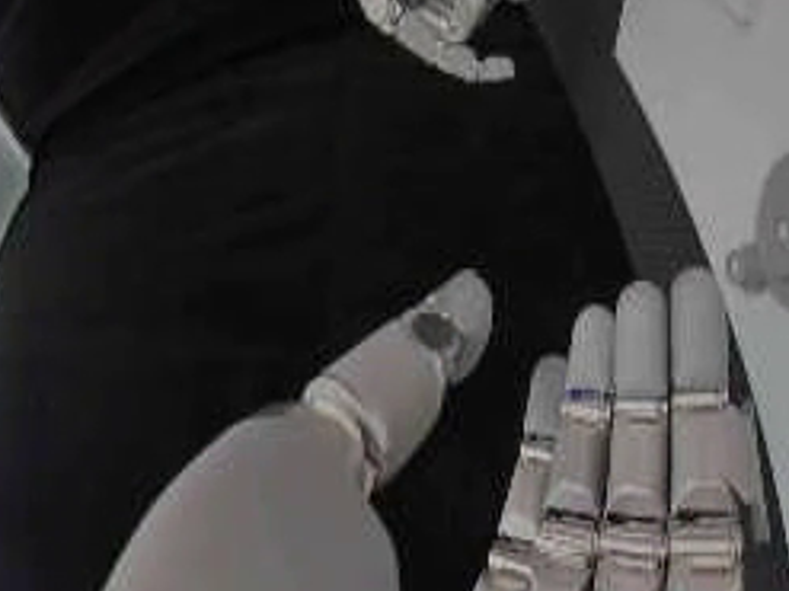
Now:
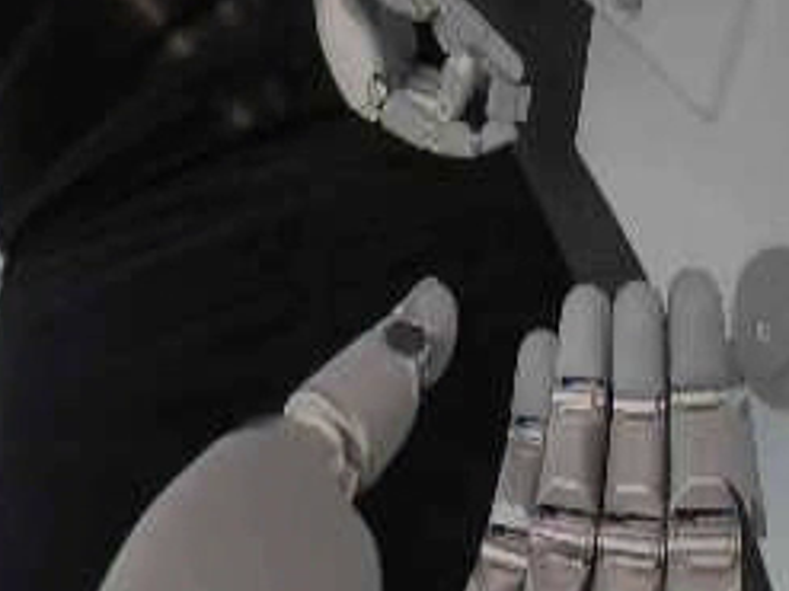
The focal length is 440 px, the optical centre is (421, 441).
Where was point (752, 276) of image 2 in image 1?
[776, 179]
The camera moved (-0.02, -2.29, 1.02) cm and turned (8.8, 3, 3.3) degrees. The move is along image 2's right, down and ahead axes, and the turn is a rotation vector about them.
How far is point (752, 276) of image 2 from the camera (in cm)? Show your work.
In image 1: (776, 179)
Lens distortion: too large to triangulate
Estimated depth ≈ 16.9 cm
